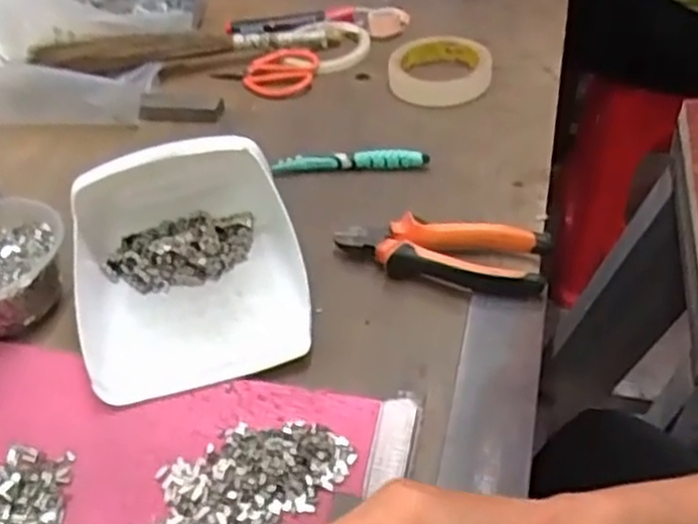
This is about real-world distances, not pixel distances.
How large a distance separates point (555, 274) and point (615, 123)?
1.053 ft

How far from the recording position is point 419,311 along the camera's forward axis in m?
0.524

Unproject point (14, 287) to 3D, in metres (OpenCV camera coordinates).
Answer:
(-0.227, 0.017, 0.500)

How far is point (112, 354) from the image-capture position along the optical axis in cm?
48.9

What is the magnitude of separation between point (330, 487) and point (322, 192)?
298 mm

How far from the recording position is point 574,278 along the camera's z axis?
1.450 m

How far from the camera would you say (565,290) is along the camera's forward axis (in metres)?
1.466

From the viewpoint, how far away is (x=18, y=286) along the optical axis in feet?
1.642

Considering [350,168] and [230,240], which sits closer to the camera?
[230,240]

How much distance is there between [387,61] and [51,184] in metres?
0.343

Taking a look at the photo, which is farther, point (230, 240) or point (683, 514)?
point (230, 240)

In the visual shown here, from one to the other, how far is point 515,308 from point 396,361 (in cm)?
8.8

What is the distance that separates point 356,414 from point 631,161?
3.402ft

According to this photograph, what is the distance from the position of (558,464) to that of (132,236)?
0.389m

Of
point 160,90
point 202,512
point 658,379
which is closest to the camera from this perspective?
point 202,512

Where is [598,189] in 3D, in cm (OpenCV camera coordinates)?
(44.8, -12.9, 136.9)

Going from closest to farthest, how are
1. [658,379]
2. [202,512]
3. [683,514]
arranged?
[683,514], [202,512], [658,379]

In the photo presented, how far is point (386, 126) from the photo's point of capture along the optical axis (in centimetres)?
70.9

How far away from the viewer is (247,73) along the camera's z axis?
76.1 centimetres

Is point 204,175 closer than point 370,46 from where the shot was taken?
Yes

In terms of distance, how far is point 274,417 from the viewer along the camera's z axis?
0.453 metres

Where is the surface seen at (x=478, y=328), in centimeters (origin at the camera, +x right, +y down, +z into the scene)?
(8.6, 4.4, 50.0)

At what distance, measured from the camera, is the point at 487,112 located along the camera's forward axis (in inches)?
26.85
